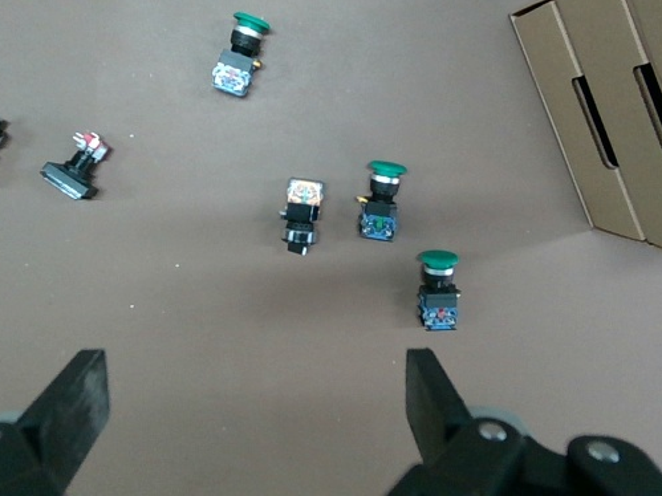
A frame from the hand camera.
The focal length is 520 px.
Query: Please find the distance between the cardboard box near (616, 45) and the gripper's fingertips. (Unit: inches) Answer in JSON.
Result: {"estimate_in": 14.8}
